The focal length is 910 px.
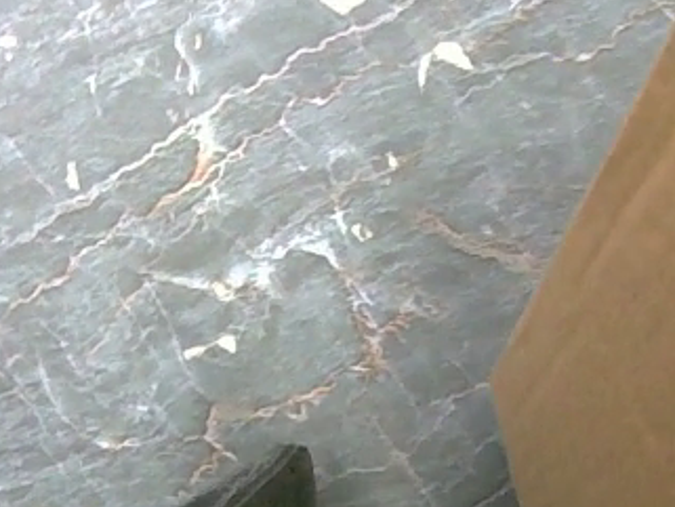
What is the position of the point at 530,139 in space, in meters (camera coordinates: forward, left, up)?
(0.178, -0.038, 0.022)

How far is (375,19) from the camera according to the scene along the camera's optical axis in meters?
0.192

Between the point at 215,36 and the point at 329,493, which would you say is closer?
the point at 329,493

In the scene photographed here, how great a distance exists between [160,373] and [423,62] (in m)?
0.078

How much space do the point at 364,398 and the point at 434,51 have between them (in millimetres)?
72

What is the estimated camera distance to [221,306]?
0.171 m

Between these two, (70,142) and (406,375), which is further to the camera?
(70,142)

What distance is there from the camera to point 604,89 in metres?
0.181

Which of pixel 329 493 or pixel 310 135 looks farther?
pixel 310 135

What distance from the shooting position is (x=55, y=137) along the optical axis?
187mm

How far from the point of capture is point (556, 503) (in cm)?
12.4

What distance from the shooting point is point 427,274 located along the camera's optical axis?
0.169m

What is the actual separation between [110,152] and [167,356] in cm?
4.2

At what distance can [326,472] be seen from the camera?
158 mm

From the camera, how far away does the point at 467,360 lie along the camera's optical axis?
162 millimetres

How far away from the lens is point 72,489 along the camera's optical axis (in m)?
0.161

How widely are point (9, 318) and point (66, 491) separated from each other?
3.3 cm

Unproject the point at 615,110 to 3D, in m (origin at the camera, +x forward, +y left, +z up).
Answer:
(0.179, -0.055, 0.029)

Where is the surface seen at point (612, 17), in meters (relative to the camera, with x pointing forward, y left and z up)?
(0.187, -0.057, 0.049)

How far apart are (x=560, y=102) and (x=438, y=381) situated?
0.062m

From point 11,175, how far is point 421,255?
7.6 cm
